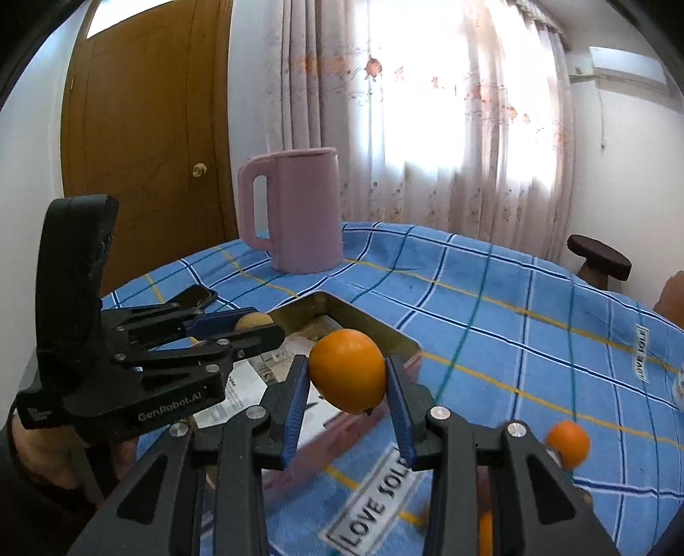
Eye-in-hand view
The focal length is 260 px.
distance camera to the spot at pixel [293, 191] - 15.5 inches.
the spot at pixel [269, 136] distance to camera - 31.4 inches.
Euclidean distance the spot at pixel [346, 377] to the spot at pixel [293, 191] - 14.3 inches.
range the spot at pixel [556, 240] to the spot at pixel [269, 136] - 90.1 inches.
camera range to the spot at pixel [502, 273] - 14.1 inches.
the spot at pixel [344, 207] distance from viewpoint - 41.9 inches.
